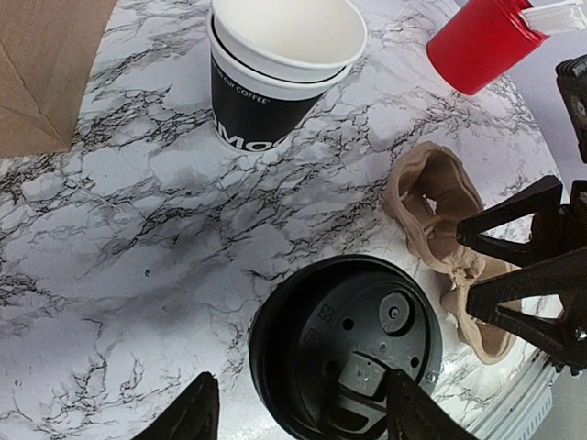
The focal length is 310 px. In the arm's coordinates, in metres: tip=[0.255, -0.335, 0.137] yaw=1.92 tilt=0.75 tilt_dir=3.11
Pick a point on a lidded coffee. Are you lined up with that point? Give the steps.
Lidded coffee: pixel (345, 357)
Spot straight below the gripper: (296, 383)
Error right in the picture: about 0.019 m
Error up in the picture: about 0.008 m
Picture right, in the arm's axes = (cos(yaw), sin(yaw)) = (cos(1.92), sin(1.92)) = (-0.342, 0.940)
Picture up, in the arm's axes = (-sin(yaw), cos(yaw)) = (-0.940, -0.342)
Move = error right * picture right + error up * picture up = 0.019 * (-0.342, 0.940) + 0.008 * (-0.940, -0.342) = (-0.014, 0.015) m
New position = tip + move = (0.255, -0.335) + (-0.014, 0.015) = (0.241, -0.320) m
Distance to move = sqrt((-0.014)^2 + 0.015^2) = 0.021 m
Lined up (within 0.02 m)? 0.021 >= 0.02, so no
